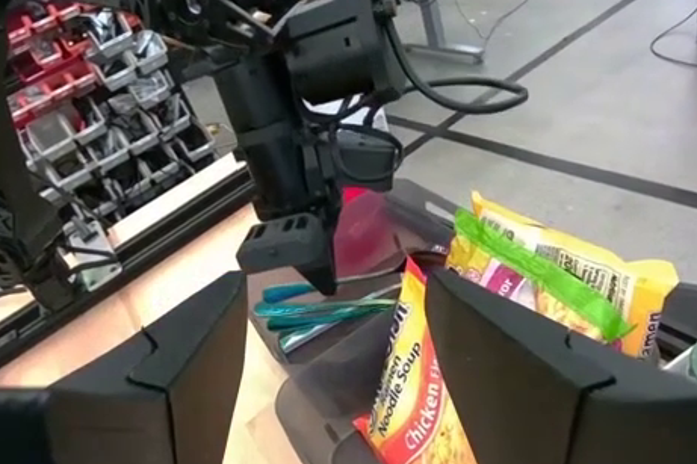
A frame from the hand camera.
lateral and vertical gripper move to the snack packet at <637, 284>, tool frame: Right 0.161 m / down 0.064 m.
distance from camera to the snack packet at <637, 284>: 0.239 m.
